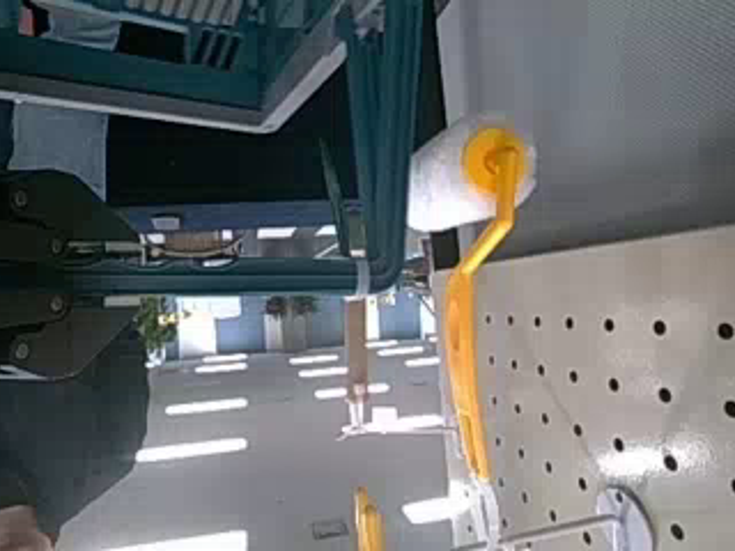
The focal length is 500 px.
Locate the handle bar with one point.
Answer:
(244, 272)

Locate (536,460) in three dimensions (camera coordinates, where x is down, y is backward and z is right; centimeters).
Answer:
(11.4, -31.0, 10.3)

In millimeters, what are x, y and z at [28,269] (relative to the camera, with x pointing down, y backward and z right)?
(-1, -110, -78)

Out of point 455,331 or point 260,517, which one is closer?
point 455,331

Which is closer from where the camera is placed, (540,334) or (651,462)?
(651,462)

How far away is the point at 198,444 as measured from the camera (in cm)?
381.7

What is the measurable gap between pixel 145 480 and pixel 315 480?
4.019 ft

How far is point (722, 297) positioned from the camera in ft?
0.63

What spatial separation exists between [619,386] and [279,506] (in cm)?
356.2

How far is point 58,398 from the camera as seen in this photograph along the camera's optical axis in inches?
46.00

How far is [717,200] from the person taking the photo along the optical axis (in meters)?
0.23

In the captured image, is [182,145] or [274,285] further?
[182,145]

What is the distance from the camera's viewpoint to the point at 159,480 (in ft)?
11.45

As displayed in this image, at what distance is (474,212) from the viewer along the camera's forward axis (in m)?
0.21

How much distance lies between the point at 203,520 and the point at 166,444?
2.612 ft

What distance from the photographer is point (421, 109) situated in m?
0.45

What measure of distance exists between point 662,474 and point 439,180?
160 millimetres

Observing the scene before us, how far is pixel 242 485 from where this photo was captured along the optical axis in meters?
3.50
